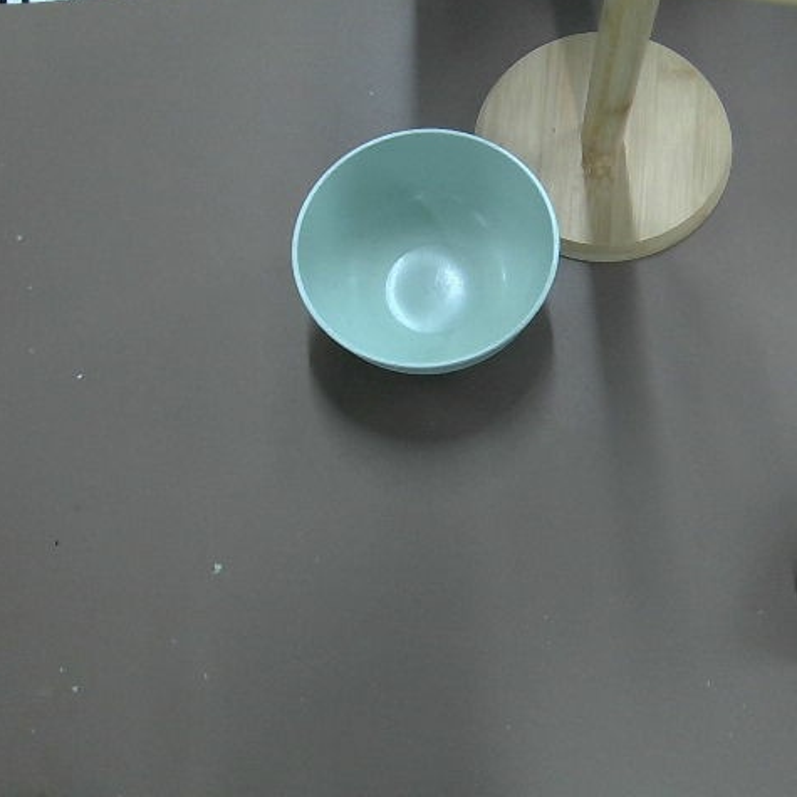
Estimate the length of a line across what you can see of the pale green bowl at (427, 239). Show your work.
Actual size: about 13.0 cm
Edges: (337, 161), (512, 336)
Apparent size = sqrt((512 - 337)^2 + (336 - 161)^2) = 247 px
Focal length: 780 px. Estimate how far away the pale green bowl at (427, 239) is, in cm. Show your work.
Depth = focal length * actual size / apparent size = 780 * 13.0 / 247 = 41.1 cm
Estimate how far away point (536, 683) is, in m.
0.378
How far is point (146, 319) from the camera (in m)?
0.445
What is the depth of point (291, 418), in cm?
42.4
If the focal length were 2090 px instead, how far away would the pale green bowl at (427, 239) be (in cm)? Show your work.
Depth = focal length * actual size / apparent size = 2090 * 13.0 / 247 = 110.0 cm
